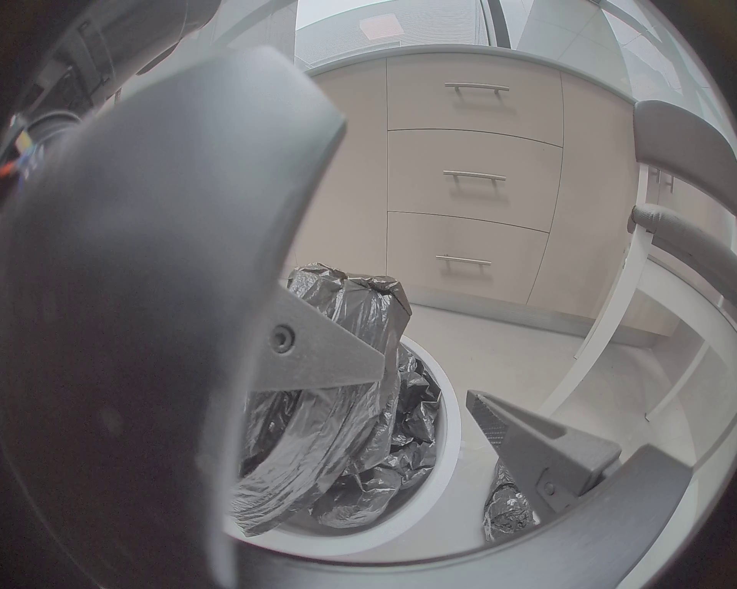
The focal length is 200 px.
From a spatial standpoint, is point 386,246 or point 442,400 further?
point 386,246

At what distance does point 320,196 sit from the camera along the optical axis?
23.39 inches

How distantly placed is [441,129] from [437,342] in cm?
57.4

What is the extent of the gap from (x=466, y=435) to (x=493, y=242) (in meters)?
0.470

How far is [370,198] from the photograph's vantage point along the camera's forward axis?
54.3 cm

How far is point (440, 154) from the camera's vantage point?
418 millimetres

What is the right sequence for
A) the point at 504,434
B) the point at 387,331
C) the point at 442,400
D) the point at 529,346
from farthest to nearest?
1. the point at 529,346
2. the point at 442,400
3. the point at 387,331
4. the point at 504,434

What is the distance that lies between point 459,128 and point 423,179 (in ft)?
0.525

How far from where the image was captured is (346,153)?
0.497 metres

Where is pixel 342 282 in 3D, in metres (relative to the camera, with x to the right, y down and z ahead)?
(-0.014, -0.007, 0.108)

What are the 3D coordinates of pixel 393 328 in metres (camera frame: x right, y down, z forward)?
(0.014, 0.019, 0.115)

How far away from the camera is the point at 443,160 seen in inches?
16.61

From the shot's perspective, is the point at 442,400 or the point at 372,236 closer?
the point at 442,400

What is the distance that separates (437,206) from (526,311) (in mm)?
466

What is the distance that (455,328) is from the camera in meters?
0.611

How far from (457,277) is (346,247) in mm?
369

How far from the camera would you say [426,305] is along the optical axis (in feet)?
2.349

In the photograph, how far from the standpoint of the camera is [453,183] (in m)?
0.442

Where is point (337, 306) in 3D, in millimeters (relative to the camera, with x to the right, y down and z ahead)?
(-15, 5, 96)

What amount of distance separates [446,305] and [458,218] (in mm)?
316

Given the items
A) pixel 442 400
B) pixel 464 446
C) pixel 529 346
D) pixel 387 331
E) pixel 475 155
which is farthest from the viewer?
pixel 529 346

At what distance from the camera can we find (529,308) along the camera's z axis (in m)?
0.560

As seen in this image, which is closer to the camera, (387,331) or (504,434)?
(504,434)
